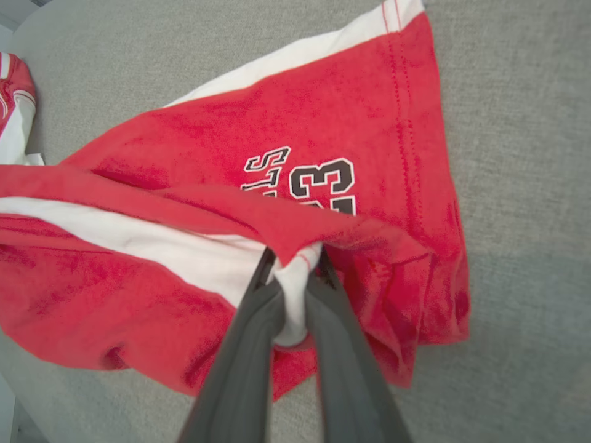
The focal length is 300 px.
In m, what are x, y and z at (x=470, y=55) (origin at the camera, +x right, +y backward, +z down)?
(0.073, -0.127, -0.069)

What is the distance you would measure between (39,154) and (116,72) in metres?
0.117

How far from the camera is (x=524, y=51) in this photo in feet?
0.390

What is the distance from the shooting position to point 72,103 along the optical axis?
25.6 centimetres

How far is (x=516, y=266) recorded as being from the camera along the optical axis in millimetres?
110

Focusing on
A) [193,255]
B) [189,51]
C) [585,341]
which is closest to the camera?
[585,341]

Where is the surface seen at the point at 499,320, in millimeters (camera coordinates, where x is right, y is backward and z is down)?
(73, -110, 36)

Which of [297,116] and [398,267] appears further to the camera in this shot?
[297,116]

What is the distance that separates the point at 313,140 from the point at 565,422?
142 mm

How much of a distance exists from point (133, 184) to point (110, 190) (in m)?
0.021

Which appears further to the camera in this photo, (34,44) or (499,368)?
(34,44)

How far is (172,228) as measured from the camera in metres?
0.145

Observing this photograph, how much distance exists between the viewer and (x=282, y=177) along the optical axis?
5.78 inches

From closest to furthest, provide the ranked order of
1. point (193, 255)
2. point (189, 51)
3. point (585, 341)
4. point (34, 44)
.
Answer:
point (585, 341)
point (193, 255)
point (189, 51)
point (34, 44)

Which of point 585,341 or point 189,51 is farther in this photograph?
point 189,51

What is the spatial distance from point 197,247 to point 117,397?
138 mm

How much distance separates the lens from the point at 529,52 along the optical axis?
0.118 metres

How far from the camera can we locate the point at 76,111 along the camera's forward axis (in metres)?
0.250

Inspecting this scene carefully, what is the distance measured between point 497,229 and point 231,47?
174 millimetres

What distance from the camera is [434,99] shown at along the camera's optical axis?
12.8cm

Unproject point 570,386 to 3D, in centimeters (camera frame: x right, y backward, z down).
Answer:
(9.0, -9.9, 5.4)

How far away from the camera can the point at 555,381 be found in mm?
101

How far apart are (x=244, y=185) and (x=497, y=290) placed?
0.117m
